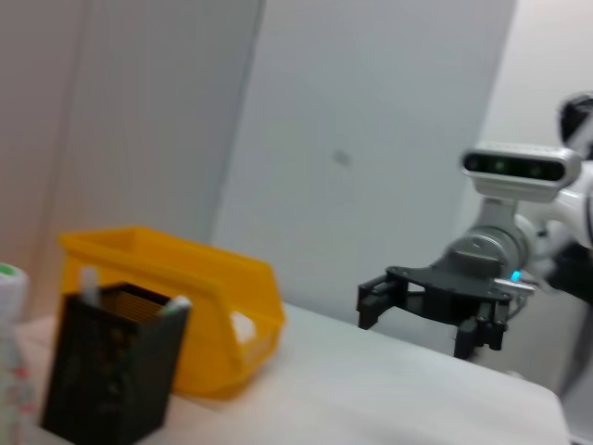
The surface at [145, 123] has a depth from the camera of 29 inches.
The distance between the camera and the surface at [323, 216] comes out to 38 inches.
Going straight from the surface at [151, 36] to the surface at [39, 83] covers 7 inches.
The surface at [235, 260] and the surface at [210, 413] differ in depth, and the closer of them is the surface at [210, 413].
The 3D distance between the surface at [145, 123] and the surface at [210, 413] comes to 16 inches.
